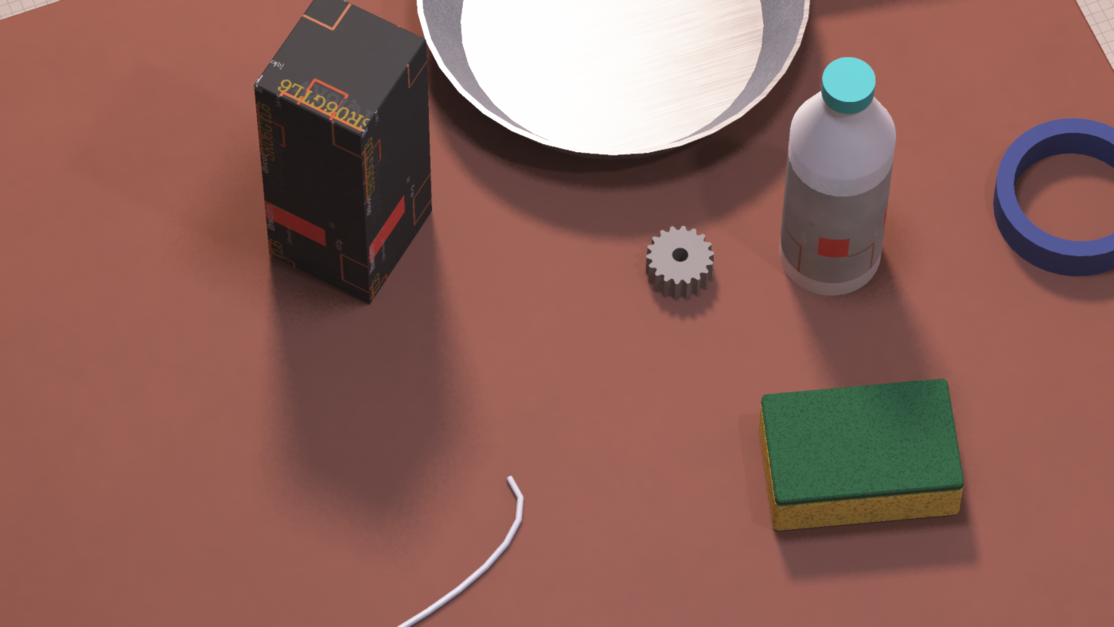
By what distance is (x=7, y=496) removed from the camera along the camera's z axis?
2791 millimetres

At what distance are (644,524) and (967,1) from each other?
1.366ft

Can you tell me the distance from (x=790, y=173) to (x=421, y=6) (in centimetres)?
27.3

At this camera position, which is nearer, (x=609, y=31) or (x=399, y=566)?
(x=399, y=566)

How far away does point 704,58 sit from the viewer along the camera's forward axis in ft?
9.643

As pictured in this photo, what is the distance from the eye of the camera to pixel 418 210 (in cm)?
286.0

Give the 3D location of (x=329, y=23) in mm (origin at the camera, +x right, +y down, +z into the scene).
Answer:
(-129, -165, 2727)

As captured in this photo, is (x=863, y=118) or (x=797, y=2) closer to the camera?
(x=863, y=118)

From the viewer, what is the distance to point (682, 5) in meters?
2.958

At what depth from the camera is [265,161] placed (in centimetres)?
277.6

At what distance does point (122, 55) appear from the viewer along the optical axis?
2942 mm

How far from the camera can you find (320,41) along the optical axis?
2.721m

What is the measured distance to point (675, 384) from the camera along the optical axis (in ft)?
9.287

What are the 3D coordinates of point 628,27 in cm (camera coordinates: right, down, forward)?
(4.4, -17.6, 295.0)

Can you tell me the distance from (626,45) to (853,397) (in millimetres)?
296

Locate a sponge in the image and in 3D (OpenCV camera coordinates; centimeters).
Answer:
[860,454], at (17.5, 8.1, 276.5)

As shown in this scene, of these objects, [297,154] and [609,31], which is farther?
[609,31]

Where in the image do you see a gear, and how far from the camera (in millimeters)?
(679, 262), 2850 millimeters

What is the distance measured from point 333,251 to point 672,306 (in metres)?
0.206
